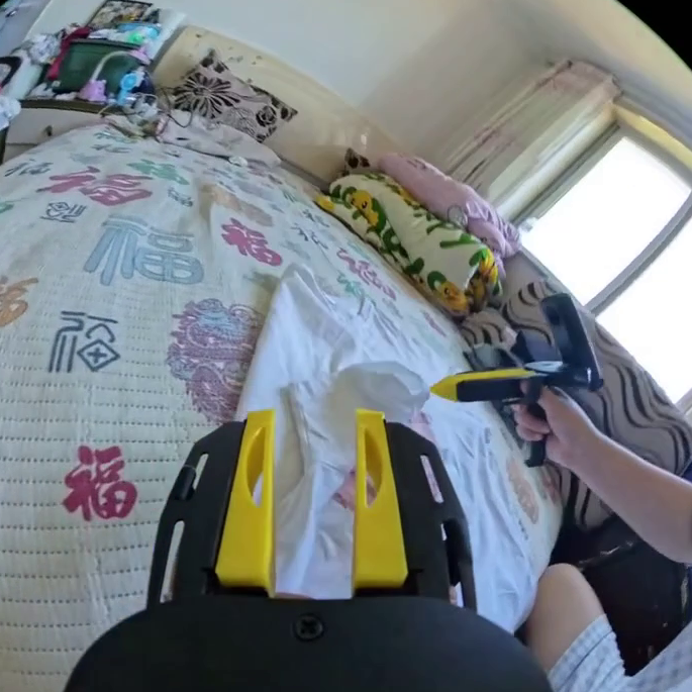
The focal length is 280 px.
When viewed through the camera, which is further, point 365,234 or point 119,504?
point 365,234

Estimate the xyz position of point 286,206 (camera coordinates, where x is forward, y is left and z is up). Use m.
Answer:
(1.071, 0.223, 0.566)

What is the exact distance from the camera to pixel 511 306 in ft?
5.03

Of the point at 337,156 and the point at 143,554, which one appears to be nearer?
the point at 143,554

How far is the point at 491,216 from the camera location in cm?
153.2

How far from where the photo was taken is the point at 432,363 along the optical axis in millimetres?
801

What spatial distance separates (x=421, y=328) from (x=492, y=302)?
1.08 meters

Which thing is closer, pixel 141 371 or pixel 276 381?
pixel 141 371

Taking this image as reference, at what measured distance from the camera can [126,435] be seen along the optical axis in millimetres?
189

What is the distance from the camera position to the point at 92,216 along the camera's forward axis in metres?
0.35

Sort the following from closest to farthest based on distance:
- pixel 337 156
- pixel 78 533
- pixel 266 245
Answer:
pixel 78 533
pixel 266 245
pixel 337 156

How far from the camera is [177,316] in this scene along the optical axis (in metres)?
0.32

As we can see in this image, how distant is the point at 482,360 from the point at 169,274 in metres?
1.17

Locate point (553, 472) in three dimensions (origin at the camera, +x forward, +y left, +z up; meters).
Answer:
(1.061, -1.006, -0.534)

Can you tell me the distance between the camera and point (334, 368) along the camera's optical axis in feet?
1.48

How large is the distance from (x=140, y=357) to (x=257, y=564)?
28.1cm

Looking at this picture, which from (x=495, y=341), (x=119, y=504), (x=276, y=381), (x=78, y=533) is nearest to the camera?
(x=78, y=533)

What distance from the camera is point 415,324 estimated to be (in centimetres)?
96.6

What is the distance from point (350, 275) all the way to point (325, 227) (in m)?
0.43

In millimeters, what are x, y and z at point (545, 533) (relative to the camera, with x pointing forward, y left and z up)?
(622, -637, -527)

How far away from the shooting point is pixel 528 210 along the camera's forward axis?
2.05 m

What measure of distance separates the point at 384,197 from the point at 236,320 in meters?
1.51

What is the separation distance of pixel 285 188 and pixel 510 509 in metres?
1.62
